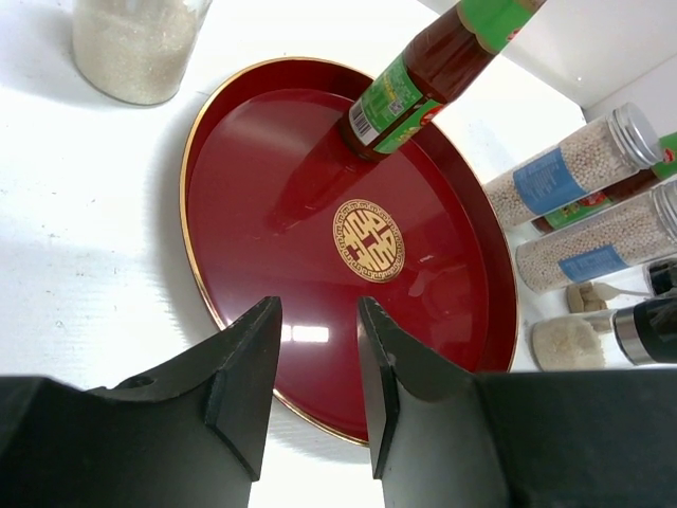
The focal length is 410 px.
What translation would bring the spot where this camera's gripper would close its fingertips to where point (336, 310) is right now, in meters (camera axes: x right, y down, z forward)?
(0.009, 0.018, 0.133)

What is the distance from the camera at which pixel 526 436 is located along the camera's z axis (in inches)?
1.20

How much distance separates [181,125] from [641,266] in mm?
463

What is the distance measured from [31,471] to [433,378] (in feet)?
0.20

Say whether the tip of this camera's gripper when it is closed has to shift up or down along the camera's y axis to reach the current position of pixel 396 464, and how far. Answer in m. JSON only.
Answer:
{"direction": "down", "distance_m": 0.019}

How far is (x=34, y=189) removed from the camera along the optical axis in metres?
0.21

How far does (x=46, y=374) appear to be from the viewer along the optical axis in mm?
185

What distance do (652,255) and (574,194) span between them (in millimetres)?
83

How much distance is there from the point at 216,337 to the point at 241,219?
17.2 centimetres

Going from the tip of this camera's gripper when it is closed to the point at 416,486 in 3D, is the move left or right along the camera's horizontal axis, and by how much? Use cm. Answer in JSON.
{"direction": "right", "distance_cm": 1.8}

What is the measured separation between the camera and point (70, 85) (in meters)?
0.24

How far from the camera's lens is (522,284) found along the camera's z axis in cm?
43.4

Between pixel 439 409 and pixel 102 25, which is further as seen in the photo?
pixel 102 25

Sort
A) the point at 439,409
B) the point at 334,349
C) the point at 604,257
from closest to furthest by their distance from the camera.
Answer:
the point at 439,409 → the point at 334,349 → the point at 604,257

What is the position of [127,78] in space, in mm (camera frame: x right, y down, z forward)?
(-118, -105, 236)

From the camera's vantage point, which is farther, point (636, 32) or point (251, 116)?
point (636, 32)

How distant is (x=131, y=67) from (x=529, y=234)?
0.43 metres

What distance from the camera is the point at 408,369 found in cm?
8.0

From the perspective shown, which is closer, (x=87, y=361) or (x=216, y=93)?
(x=87, y=361)

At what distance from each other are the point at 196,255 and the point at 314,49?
0.24 metres

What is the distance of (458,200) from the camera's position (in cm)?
41.4

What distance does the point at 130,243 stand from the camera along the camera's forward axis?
0.741ft

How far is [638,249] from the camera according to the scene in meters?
0.36

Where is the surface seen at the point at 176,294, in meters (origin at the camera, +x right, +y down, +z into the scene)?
(-0.086, 0.019, 0.230)

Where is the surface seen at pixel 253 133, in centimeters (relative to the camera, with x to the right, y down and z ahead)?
(-5.6, -9.1, 29.7)

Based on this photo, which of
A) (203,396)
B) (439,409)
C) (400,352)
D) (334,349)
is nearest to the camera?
(439,409)

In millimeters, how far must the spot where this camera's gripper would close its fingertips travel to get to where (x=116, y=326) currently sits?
121
